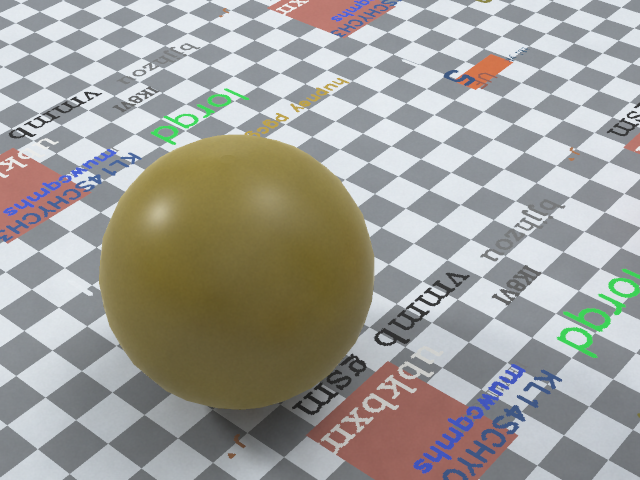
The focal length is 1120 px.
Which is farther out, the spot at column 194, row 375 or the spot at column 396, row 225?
the spot at column 396, row 225
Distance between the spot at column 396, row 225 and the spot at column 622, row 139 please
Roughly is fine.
around 97mm
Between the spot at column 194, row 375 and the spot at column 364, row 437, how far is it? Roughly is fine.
around 54mm
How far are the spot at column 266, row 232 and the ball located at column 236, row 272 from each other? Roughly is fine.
around 12mm
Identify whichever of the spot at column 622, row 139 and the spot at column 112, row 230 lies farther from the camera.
the spot at column 622, row 139
